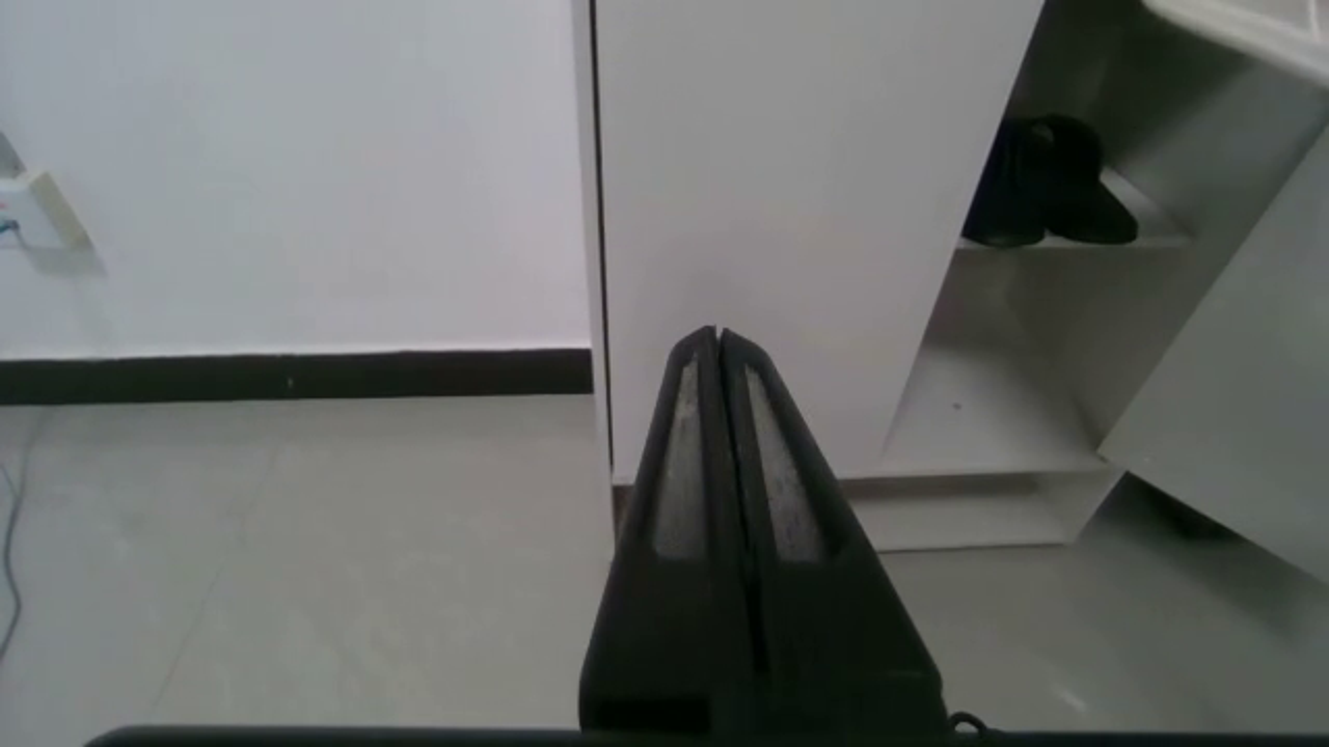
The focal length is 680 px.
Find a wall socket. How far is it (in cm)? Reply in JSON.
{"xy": [34, 206], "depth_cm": 68.3}
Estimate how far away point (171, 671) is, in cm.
65.0
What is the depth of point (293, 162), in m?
0.695
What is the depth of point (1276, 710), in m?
0.652
